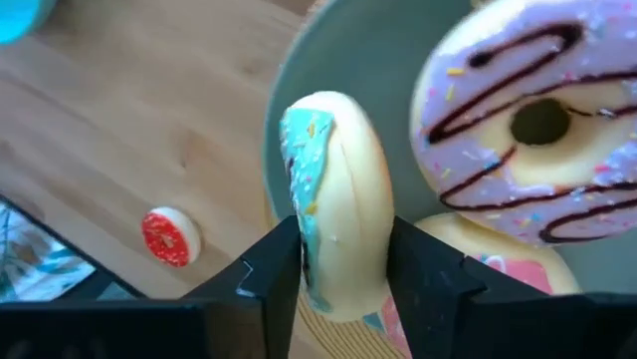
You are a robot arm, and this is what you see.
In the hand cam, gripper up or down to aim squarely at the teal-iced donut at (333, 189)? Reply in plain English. Needs to go up.
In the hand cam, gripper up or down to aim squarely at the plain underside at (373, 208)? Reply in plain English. Needs to go up.
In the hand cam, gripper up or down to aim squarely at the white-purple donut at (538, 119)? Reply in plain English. Needs to go up.
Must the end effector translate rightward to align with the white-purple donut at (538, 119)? yep
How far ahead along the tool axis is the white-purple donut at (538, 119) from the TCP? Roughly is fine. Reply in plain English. 1 cm ahead.
